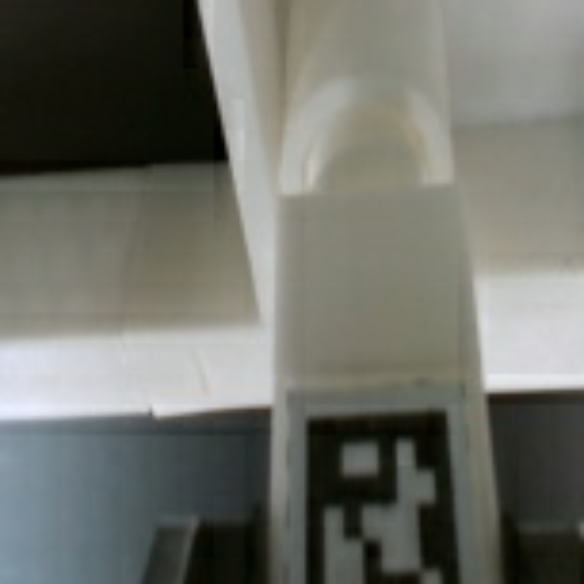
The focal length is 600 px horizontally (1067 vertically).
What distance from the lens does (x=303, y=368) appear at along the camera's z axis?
7.9 cm

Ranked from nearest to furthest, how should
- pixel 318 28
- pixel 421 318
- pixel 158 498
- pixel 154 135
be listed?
pixel 421 318, pixel 318 28, pixel 154 135, pixel 158 498

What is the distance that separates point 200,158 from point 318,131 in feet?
0.190

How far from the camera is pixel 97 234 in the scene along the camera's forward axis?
0.160 m

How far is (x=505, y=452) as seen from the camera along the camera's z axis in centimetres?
21.8

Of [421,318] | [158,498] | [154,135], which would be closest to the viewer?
[421,318]

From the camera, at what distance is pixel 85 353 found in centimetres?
15.3

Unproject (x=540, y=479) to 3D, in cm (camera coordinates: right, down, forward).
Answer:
(9.5, 4.0, 22.6)

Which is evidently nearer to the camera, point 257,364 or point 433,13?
point 433,13

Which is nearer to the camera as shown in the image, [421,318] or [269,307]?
[421,318]

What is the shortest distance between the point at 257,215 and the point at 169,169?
0.049m

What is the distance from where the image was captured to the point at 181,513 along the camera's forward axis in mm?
260

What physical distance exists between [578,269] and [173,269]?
0.311 ft

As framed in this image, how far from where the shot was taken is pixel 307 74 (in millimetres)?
111

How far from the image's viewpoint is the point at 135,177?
16.3 centimetres

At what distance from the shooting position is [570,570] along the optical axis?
74 mm

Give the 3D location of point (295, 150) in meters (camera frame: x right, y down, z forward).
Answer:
(0.001, -0.015, 0.113)

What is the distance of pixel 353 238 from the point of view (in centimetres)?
8.2

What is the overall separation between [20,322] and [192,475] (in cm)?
9.9

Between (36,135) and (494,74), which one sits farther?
(36,135)

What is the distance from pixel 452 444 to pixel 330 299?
0.019 metres

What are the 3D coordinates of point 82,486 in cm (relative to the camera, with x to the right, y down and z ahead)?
(-8.4, 4.4, 25.4)

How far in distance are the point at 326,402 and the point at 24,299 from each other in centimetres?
10.6
